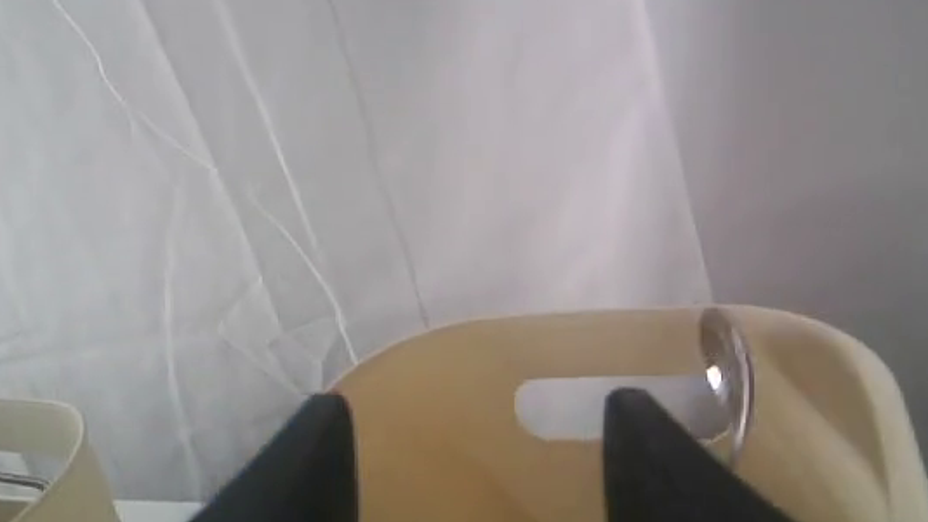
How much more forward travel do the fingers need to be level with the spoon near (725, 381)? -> It's 5.1 inches.
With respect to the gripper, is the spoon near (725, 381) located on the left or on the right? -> Easy: right.
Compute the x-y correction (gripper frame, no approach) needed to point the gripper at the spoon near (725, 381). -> Move 3.2 inches to the right and 2.6 inches down.
